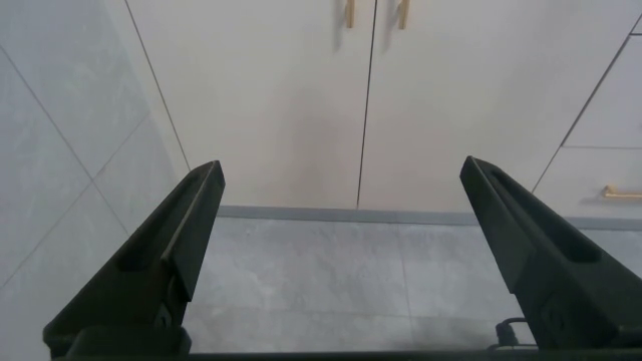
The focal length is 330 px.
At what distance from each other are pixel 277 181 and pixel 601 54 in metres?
0.66

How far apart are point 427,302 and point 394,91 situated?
51.8 centimetres

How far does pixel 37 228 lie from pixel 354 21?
1.791 feet

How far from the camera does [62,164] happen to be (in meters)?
0.47

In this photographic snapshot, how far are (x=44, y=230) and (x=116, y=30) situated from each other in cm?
34.9

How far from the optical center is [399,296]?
0.82m

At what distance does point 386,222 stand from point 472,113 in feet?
1.40

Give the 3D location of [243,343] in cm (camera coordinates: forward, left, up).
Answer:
(74.7, 17.5, -36.3)

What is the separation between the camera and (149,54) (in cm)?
59.1

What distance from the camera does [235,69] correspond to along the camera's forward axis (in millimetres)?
600

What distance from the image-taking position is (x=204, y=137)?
71.6 centimetres

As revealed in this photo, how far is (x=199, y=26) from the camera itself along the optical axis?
0.55 metres

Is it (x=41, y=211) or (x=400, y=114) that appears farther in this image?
(x=400, y=114)

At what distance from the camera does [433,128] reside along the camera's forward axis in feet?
2.18

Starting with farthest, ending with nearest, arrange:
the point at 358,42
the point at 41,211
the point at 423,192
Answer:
the point at 423,192
the point at 358,42
the point at 41,211

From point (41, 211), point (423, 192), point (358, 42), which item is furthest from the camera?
point (423, 192)

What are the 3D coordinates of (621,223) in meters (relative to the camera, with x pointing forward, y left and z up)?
(0.875, -0.813, -0.104)

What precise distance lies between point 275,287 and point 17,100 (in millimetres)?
633

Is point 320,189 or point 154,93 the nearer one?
point 154,93

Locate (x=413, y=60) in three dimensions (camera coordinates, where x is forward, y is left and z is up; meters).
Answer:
(0.568, -0.162, 0.215)

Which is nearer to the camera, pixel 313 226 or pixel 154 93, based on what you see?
pixel 154 93

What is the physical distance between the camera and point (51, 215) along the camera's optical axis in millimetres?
451

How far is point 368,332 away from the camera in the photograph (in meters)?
0.76
